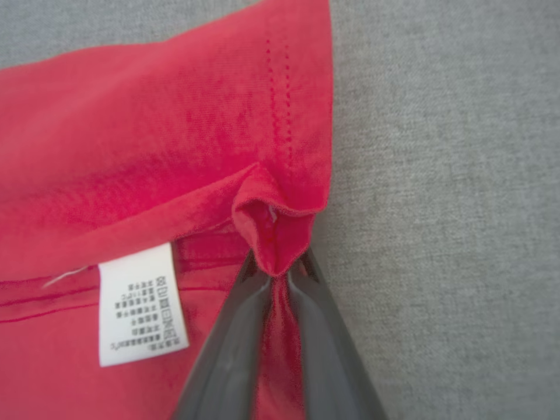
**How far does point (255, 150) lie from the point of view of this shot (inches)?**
approximately 3.5 inches

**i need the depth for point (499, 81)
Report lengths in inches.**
approximately 3.6 inches

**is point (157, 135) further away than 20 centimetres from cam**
no

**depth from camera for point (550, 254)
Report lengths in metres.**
approximately 0.080 metres

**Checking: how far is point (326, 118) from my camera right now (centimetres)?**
approximately 9.0 centimetres

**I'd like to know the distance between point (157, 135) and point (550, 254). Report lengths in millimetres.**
approximately 124 millimetres

